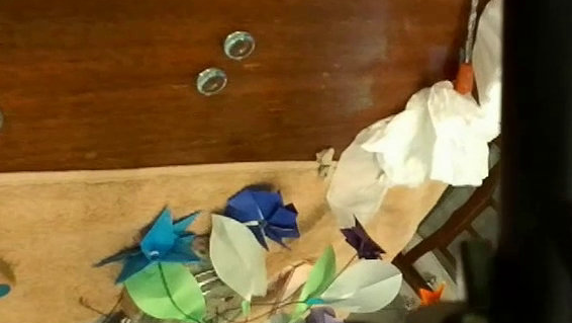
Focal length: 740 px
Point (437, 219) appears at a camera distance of 179 centimetres.
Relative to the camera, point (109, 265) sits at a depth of 57 centimetres.
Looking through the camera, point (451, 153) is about 61 centimetres away.
